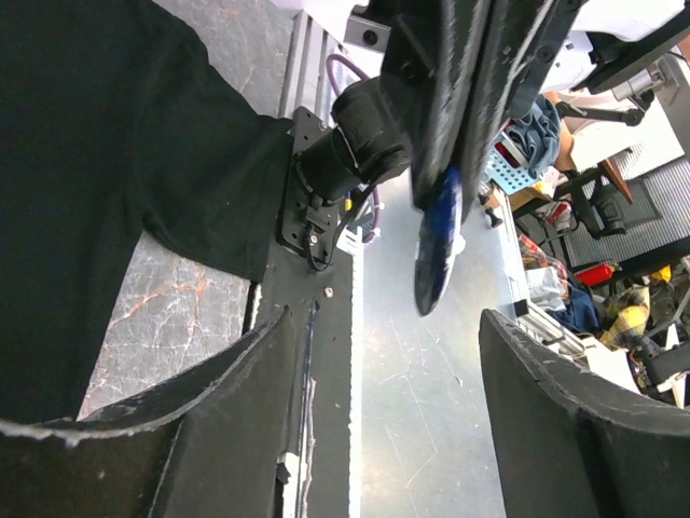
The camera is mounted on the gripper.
does point [291, 59] sit further than 40cm away from the lens
(yes/no)
yes

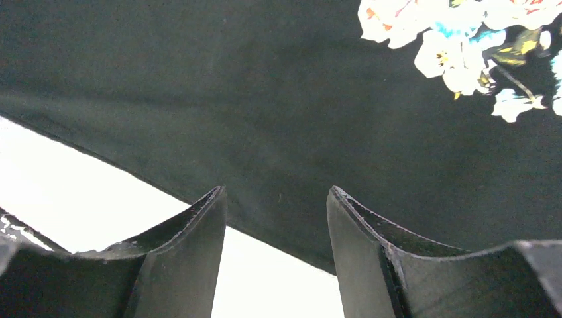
does point [392, 183] sit further than 9cm away from the lens
(yes/no)
yes

